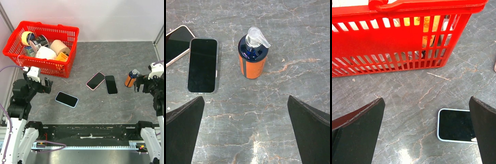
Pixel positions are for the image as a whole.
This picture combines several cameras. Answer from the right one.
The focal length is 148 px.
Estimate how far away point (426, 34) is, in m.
0.258
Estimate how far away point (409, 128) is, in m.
0.354
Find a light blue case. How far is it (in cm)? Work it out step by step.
Position in the image: (454, 125)
Edges: (456, 142), (458, 109)
Size in the image = √((458 − 456)² + (142 − 109)²) = 33 px
True size ≈ 7.6 cm
Depth = focal length × true size ÷ size in the image = 148 × 7.6 ÷ 33 = 34.1 cm
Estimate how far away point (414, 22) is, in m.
0.227
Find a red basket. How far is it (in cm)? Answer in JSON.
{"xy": [367, 51], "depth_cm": 29.1}
